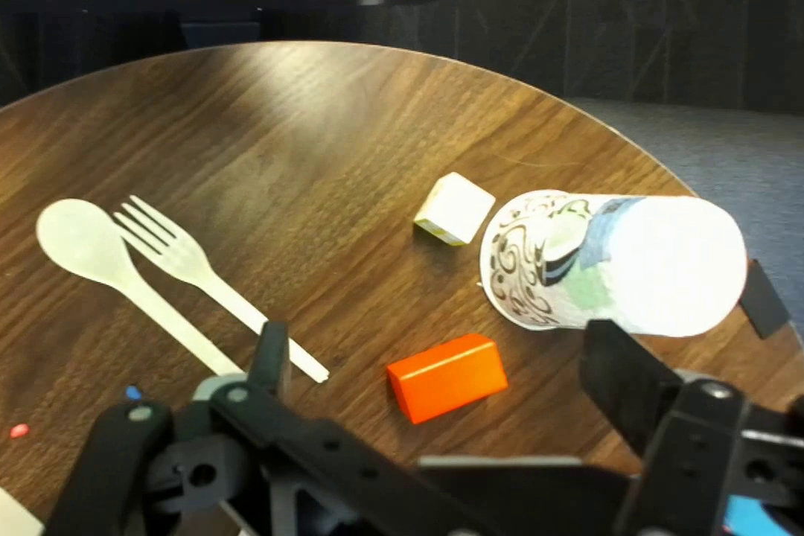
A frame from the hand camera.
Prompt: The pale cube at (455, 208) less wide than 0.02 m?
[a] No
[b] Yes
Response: [a]

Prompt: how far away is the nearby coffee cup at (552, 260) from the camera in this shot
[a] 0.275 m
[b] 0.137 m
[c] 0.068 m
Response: [a]

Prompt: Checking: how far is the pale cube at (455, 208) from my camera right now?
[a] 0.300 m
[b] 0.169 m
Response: [a]

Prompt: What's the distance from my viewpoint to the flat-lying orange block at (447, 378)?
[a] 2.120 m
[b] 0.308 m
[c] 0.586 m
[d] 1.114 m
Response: [b]

